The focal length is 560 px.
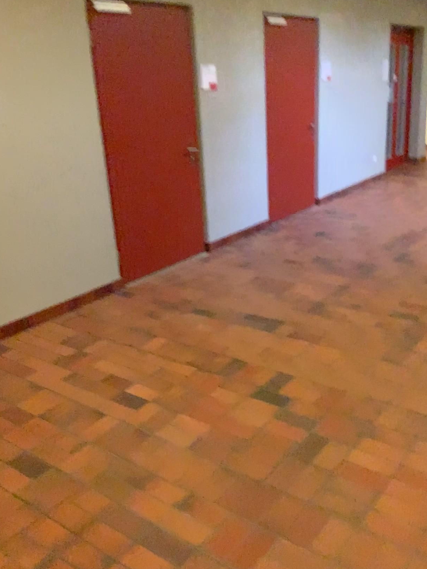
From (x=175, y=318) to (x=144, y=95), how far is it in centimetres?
189

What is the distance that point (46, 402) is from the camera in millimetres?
2967

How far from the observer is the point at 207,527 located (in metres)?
2.06

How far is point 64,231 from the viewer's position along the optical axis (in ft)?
13.3

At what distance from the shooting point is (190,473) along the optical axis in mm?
2361

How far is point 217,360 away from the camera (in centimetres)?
332

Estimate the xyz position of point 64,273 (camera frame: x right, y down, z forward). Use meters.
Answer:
(-1.10, -0.08, 4.14)

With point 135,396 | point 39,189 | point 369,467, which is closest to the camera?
point 369,467

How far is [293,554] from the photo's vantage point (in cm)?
192

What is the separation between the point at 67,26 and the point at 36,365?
229 cm

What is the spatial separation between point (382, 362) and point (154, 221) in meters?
2.44

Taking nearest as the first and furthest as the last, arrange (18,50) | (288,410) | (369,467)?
1. (369,467)
2. (288,410)
3. (18,50)

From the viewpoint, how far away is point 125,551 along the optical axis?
6.47 feet

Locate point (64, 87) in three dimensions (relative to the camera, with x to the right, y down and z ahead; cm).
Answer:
(-103, -137, 386)

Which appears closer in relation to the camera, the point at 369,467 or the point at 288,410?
the point at 369,467

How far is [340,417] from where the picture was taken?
266cm

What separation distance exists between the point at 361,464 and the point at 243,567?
2.34 ft

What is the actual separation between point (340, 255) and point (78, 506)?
3304 mm

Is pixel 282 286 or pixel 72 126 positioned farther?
pixel 282 286

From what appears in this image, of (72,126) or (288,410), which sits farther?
(72,126)

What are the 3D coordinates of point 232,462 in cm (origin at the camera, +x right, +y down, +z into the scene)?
(8, 76, 241)

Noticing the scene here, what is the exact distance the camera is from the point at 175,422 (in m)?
2.72

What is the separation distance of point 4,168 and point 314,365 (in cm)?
230
